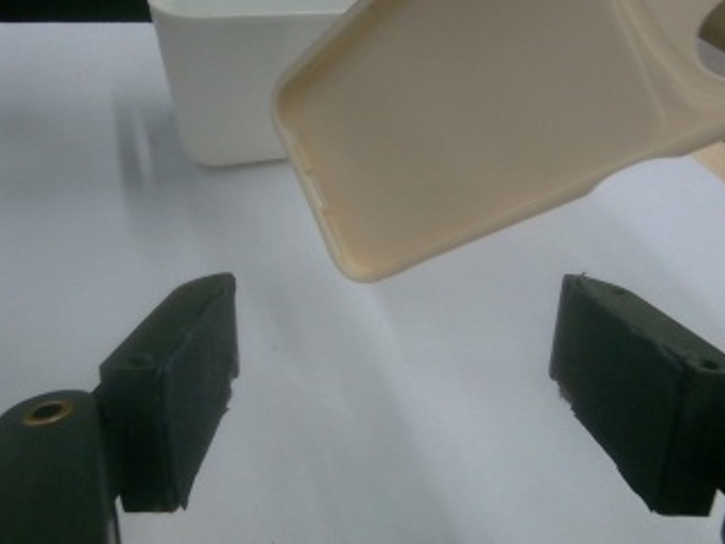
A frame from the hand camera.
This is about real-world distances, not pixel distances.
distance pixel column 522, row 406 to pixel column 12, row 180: 12 inches
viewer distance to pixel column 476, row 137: 6 inches
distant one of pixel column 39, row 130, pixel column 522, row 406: pixel column 39, row 130
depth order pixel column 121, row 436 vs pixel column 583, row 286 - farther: pixel column 583, row 286
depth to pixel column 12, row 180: 11 inches
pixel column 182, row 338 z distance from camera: 3 inches
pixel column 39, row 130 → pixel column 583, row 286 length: 13 inches
